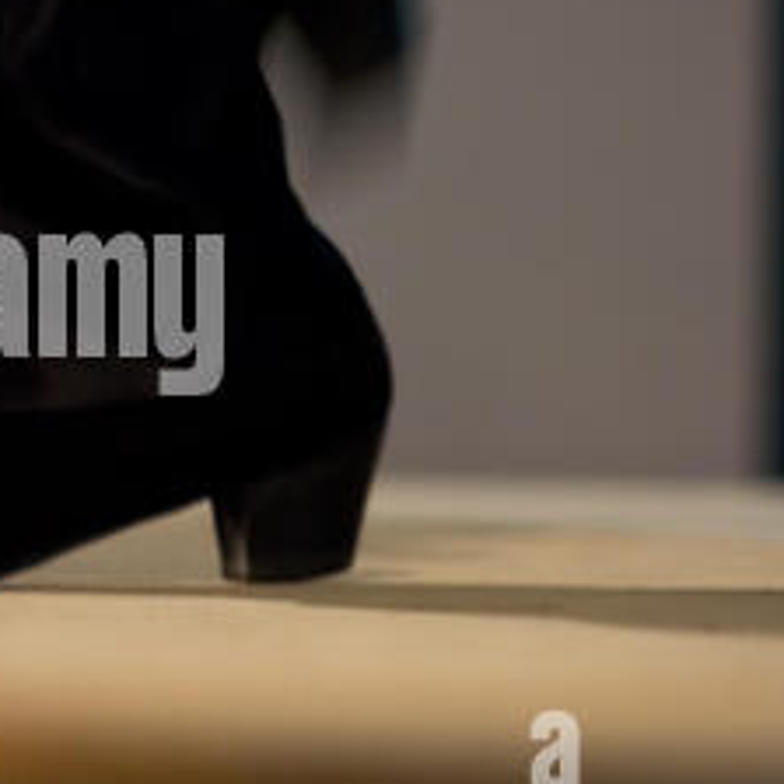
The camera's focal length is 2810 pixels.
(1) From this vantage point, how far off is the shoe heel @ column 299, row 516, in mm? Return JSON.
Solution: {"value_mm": 942}
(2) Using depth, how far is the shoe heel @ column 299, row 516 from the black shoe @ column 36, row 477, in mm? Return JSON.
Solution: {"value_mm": 92}
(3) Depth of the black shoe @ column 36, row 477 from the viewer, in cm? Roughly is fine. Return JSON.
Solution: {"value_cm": 92}
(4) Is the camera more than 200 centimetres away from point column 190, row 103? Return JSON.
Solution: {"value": false}
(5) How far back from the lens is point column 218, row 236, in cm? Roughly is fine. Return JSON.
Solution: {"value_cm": 92}
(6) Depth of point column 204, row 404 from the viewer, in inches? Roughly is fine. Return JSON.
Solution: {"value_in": 36}
